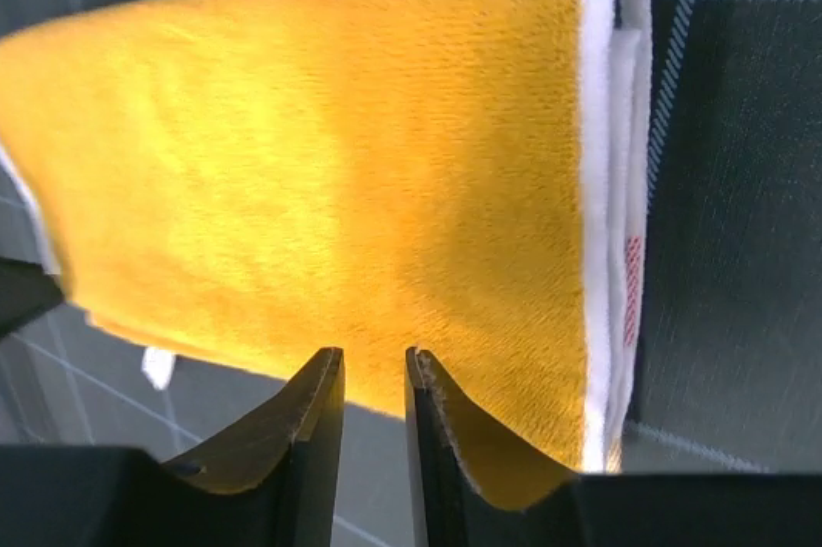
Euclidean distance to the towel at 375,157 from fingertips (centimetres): 5.2
